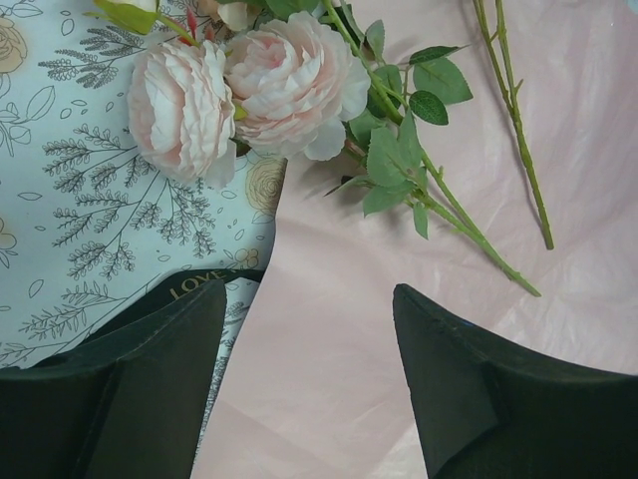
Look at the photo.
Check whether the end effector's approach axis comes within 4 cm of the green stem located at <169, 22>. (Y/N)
N.
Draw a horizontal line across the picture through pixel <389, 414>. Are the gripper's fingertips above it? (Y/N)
Y.
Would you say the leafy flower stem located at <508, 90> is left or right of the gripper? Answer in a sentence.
With respect to the fingers, the leafy flower stem located at <508, 90> is located on the right.
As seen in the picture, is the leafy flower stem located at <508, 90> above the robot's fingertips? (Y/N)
Y.
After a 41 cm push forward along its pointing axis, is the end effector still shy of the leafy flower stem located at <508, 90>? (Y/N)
N.
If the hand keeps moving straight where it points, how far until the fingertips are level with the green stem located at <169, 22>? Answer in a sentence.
The forward offset of the green stem located at <169, 22> from the gripper's fingertips along the approach axis is 12.6 cm.
